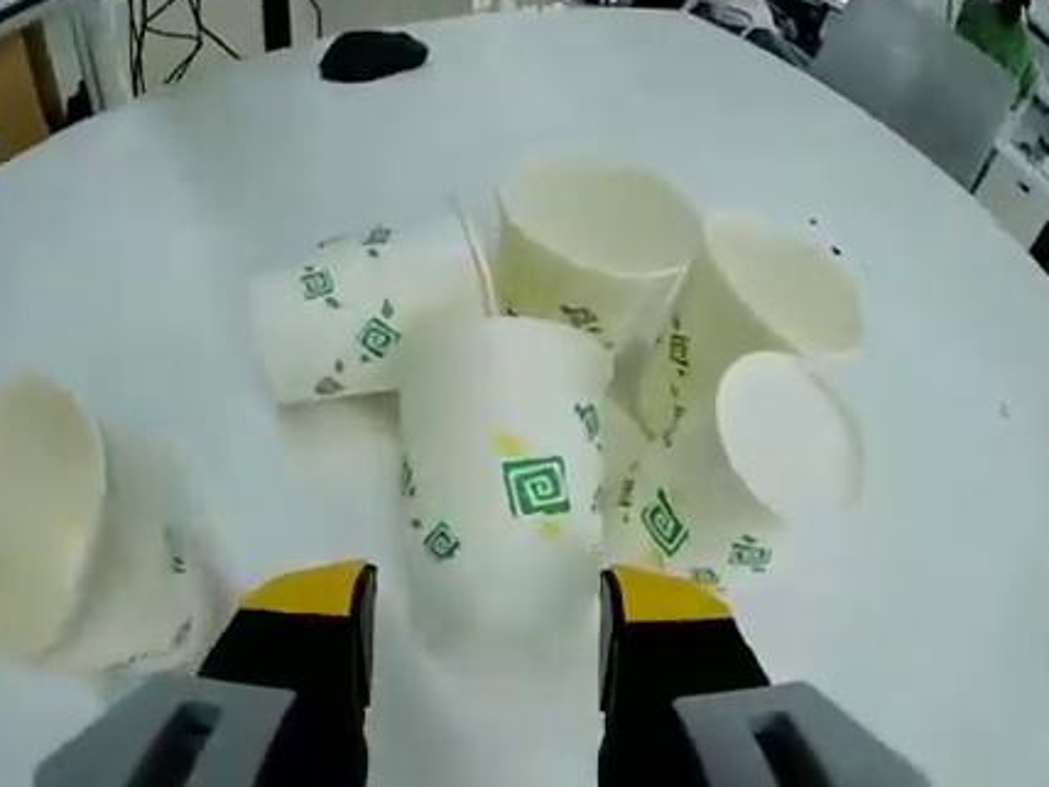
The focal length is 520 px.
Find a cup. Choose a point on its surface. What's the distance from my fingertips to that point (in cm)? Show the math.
Where the fingertips would meet: at (525, 536), depth ~ 12.8 cm
Cup: at (604, 236), depth ~ 15.8 cm
Ahead = object depth - fingertip depth = 15.8 - 12.8 = 3.0 cm
Right of the fingertips ~ 2.7 cm
Down from the fingertips ~ -8.3 cm
Straight-line distance = sqrt(ahead**2 + right**2 + down**2) = sqrt(3.0**2 + 2.7**2 + (-8.3)**2) = 9.2 cm
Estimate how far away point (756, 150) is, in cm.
42.4
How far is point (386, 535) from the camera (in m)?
0.169
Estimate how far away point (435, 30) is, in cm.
52.1
